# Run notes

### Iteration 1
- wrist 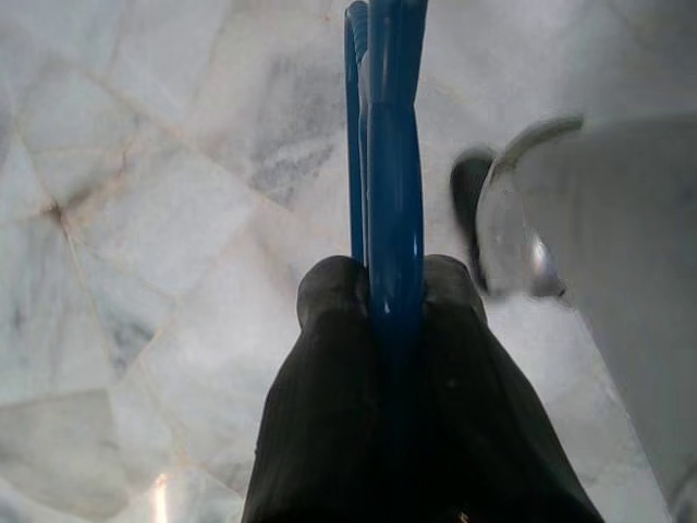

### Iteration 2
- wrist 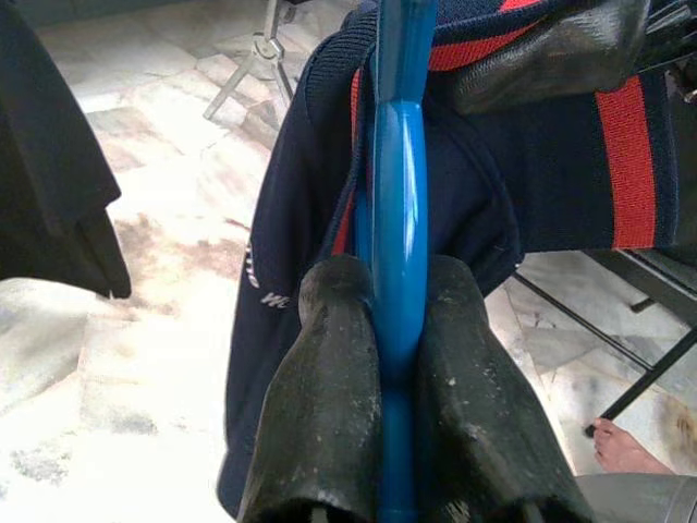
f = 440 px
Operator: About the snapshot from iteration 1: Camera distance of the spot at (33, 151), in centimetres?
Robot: Approximately 69.0 cm.
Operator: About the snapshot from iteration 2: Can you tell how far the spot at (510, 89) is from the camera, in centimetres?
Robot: Its depth is about 13.8 cm.
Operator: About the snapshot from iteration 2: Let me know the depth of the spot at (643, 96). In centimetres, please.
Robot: Around 15.0 cm.
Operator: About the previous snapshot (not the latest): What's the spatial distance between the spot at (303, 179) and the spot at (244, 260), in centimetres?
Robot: Straight line: 15.4 cm.
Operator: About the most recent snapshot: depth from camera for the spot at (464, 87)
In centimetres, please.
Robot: Roughly 14.2 cm from the viewpoint.
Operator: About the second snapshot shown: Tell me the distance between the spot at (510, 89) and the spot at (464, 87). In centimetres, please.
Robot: Straight line: 1.4 cm.
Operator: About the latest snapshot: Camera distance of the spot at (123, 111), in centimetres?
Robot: Around 118.2 cm.
